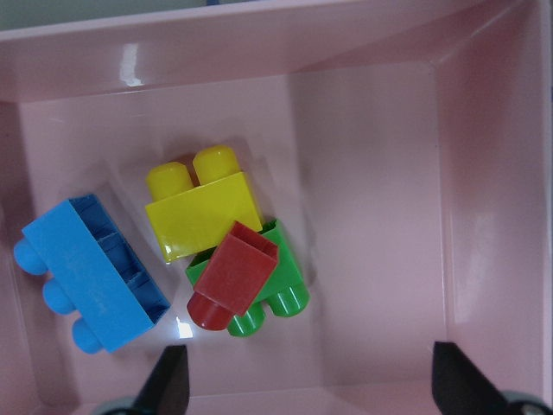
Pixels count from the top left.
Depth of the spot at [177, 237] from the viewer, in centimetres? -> 23.5 cm, roughly.
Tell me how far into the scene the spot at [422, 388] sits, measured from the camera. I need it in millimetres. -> The spot at [422, 388] sits about 278 mm away.
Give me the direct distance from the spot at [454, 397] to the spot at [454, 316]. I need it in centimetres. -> 15.6 cm or so.
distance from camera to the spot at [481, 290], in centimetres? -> It's roughly 23.3 cm from the lens.
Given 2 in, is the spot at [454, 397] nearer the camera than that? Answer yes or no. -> no
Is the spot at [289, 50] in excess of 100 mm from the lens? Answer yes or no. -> yes
